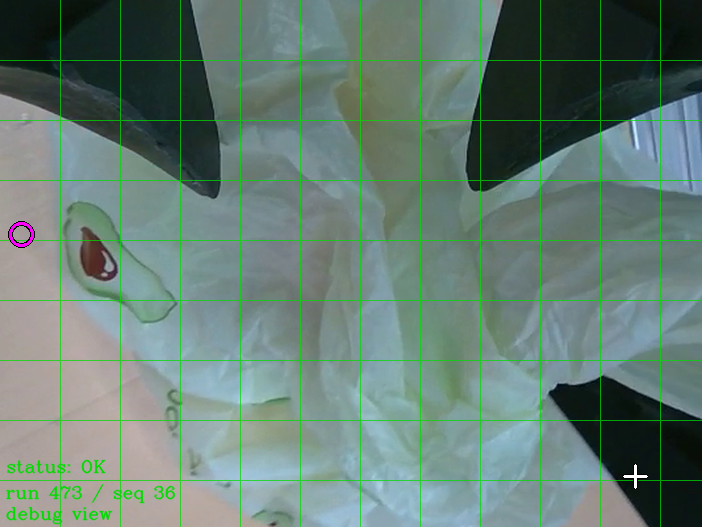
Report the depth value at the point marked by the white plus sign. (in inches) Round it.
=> 5 in
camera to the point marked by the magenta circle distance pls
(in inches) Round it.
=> 9 in
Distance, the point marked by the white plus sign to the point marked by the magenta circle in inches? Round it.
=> 10 in
